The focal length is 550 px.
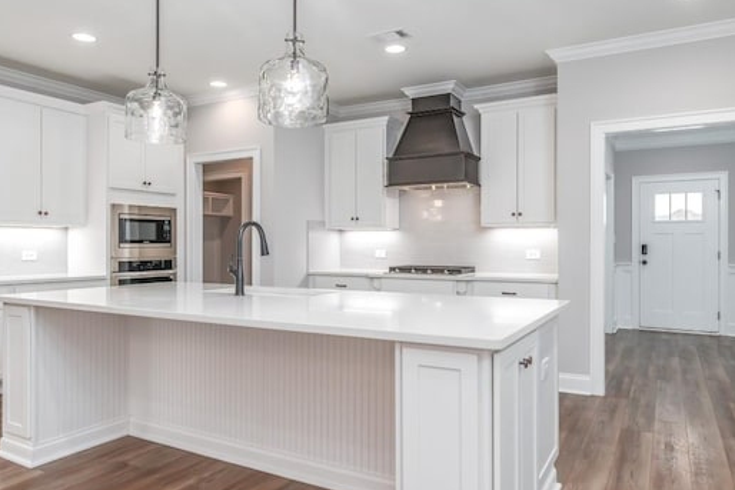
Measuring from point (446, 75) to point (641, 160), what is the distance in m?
3.79

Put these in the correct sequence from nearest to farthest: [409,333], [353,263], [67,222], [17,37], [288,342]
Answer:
[409,333] → [288,342] → [17,37] → [67,222] → [353,263]

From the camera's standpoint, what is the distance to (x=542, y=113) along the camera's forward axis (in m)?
4.74

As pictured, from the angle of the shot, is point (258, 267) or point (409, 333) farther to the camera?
point (258, 267)

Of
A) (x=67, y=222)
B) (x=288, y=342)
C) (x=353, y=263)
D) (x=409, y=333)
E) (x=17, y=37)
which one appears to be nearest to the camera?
(x=409, y=333)

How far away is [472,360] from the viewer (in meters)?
1.73

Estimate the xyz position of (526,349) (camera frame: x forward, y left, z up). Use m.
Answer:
(2.03, -0.58, -0.38)

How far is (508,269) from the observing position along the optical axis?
17.6 feet

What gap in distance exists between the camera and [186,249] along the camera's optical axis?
5.63 metres

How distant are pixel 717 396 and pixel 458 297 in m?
2.67

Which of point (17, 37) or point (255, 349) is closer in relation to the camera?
point (255, 349)

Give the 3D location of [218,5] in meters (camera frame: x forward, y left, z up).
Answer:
(3.47, 0.94, 1.51)

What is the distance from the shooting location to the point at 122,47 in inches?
165

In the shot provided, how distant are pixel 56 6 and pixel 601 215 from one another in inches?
159

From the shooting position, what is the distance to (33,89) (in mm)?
4895

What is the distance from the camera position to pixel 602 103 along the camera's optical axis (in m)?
4.20

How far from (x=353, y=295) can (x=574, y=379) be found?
7.50ft

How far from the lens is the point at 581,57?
4275 millimetres

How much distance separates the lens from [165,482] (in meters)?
2.60

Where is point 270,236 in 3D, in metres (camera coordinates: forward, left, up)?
(5.22, 0.92, 0.08)

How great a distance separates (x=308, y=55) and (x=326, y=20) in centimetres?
66

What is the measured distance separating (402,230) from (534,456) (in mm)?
3909
